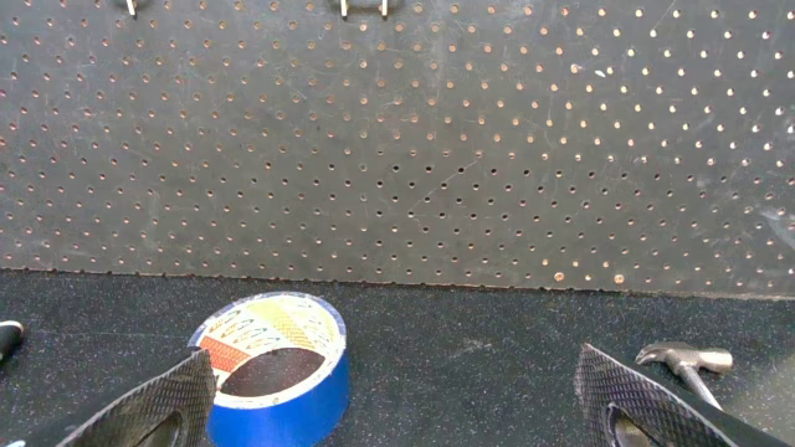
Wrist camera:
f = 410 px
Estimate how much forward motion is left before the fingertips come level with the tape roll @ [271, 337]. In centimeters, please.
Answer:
13.9 cm.
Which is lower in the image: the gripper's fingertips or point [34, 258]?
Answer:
The gripper's fingertips.
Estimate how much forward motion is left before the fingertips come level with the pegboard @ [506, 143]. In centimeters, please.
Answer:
23.7 cm.
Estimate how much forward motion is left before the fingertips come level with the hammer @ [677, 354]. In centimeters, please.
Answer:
13.0 cm.
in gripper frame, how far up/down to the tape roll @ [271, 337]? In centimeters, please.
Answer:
Down 12.9 cm.
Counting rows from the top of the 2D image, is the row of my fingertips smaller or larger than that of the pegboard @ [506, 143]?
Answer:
Larger.
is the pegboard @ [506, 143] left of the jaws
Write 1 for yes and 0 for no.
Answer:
0
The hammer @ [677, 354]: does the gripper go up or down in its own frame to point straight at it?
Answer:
Down.
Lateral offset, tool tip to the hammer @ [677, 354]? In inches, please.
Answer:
Right 7.4 in.
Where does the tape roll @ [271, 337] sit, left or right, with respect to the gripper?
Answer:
Left.
